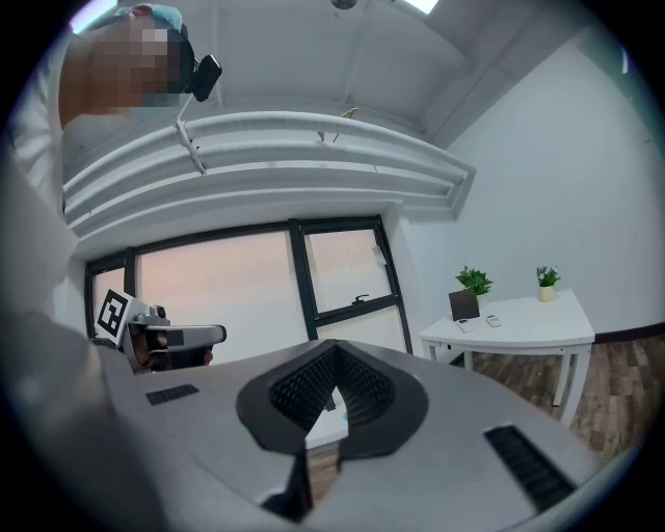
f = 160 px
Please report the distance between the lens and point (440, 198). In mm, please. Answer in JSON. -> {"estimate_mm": 1729}
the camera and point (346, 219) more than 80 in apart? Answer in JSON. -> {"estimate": false}
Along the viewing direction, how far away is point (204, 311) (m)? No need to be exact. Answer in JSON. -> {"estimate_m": 1.02}
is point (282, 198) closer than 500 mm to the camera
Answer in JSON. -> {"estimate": false}
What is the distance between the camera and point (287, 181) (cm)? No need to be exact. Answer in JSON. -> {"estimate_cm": 114}
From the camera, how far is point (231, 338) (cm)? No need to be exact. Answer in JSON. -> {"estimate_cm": 104}
